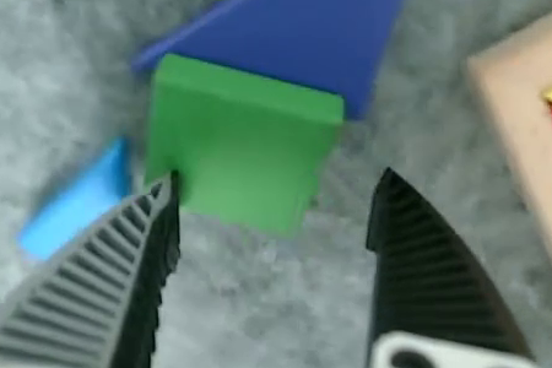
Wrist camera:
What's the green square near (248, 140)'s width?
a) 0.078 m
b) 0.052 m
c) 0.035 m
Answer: c
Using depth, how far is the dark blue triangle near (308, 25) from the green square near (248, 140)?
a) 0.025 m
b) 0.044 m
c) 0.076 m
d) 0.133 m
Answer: a
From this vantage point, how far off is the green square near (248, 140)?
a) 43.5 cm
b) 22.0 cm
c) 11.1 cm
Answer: c
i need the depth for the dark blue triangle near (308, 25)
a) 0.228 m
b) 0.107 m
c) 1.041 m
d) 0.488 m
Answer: b
